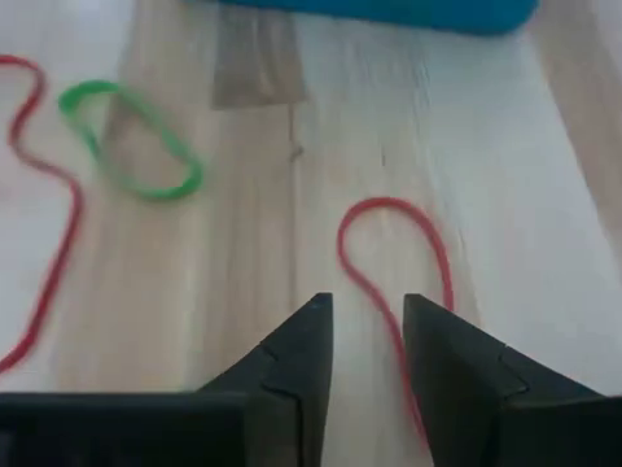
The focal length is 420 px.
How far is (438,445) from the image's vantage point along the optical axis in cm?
8.1

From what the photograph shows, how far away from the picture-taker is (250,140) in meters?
0.166

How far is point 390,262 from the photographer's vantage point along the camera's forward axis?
137mm

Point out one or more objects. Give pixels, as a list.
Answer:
- green band [126,155]
- small red band [406,376]

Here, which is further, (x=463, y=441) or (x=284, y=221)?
(x=284, y=221)

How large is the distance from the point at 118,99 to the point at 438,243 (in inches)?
5.80

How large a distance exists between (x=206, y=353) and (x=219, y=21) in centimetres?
15.4

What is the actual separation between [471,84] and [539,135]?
0.113 feet

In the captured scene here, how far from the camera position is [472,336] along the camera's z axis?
0.254 feet

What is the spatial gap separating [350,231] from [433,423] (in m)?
0.073

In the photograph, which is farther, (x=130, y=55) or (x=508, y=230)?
(x=130, y=55)

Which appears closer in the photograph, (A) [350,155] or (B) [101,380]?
(B) [101,380]

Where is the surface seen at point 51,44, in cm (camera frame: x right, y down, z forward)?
(-12.5, -9.1, 20.7)

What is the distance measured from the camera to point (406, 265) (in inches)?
5.35

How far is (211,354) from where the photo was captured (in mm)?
131

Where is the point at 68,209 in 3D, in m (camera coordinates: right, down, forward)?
(-0.091, -0.009, 0.162)

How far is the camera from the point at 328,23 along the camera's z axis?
0.192 metres

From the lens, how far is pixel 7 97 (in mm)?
193
